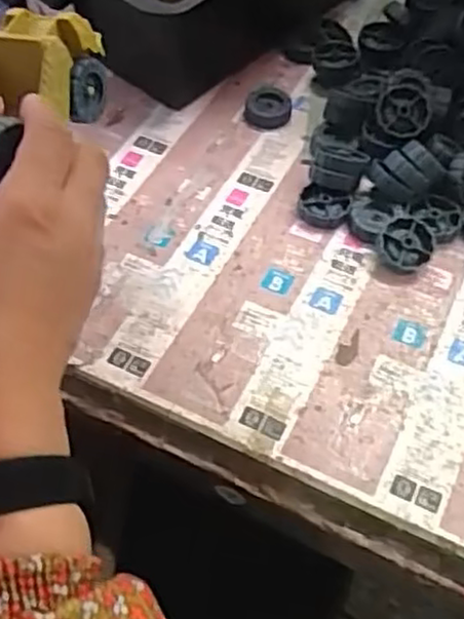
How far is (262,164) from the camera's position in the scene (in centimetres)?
58.3

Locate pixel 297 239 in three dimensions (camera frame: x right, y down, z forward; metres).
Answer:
(0.047, -0.051, 0.532)

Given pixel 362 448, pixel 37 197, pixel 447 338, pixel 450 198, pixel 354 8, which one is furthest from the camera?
pixel 354 8

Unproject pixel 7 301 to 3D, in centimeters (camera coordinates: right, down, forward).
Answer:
(-9.4, -0.3, 29.6)

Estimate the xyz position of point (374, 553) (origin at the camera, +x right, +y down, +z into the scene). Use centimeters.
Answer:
(8.1, 13.9, 41.3)

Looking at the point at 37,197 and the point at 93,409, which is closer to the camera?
the point at 37,197

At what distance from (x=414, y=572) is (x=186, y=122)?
15.49 inches

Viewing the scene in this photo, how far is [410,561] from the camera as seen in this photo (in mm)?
407

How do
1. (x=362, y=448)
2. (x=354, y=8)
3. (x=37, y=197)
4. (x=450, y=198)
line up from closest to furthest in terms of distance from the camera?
1. (x=37, y=197)
2. (x=362, y=448)
3. (x=450, y=198)
4. (x=354, y=8)

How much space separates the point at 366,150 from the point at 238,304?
167 mm

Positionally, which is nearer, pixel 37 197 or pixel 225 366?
pixel 37 197

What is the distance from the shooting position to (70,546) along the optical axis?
0.286 m

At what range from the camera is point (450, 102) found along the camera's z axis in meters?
0.579

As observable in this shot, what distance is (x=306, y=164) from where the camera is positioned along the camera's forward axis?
0.580 meters

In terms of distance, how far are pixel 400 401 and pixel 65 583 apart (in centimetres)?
24.6

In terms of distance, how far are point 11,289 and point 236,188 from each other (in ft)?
0.974

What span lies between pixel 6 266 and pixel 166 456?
0.196m

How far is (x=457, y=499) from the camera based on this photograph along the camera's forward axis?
0.411 metres

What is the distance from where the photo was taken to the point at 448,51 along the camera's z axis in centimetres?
59.1

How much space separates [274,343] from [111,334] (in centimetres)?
10.9

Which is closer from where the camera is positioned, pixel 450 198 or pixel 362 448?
pixel 362 448

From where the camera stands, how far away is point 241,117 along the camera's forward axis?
24.19 inches

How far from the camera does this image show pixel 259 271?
1.680 feet
